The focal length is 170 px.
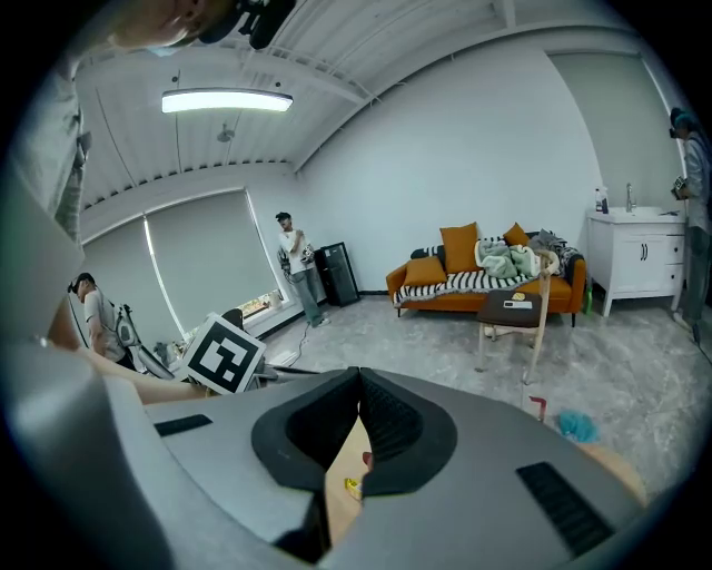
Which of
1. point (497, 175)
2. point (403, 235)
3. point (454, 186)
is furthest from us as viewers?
point (403, 235)

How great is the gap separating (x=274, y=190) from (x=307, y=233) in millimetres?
1009

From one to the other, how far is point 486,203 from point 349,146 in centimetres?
197.1

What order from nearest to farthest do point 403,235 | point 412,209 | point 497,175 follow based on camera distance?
point 497,175
point 412,209
point 403,235

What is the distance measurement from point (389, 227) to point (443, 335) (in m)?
1.50

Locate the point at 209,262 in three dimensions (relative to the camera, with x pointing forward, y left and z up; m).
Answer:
(2.052, 2.303, 0.386)

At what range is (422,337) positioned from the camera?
1427mm

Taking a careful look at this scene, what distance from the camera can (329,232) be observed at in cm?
291.7

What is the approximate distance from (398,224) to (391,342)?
4.757 feet

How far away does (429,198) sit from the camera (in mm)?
1684

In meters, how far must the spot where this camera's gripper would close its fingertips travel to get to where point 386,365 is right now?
1.29

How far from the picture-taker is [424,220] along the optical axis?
1827 millimetres

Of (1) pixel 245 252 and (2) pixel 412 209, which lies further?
(1) pixel 245 252

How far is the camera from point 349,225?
8.437ft

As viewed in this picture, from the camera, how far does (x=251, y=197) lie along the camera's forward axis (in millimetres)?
2378

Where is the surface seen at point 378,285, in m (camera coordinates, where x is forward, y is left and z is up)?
(2.668, -0.300, 0.028)

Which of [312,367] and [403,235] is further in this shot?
[403,235]

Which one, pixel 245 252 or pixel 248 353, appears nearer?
pixel 248 353

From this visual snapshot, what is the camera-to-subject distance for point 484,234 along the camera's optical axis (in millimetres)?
1457

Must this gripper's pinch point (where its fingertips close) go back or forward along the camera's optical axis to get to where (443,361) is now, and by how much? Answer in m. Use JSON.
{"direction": "forward", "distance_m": 0.979}

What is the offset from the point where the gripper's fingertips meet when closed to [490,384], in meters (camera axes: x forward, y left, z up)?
(0.652, -0.771, -0.519)

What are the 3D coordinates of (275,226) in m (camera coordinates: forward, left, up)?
(2.694, 1.501, 1.078)

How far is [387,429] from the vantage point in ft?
0.24

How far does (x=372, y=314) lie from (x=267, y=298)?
1840 mm

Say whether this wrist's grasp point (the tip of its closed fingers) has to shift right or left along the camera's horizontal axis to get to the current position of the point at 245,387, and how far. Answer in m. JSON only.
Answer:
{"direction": "left", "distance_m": 0.101}

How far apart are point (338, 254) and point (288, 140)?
206.8 centimetres

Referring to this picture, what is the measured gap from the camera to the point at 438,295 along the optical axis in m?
1.40
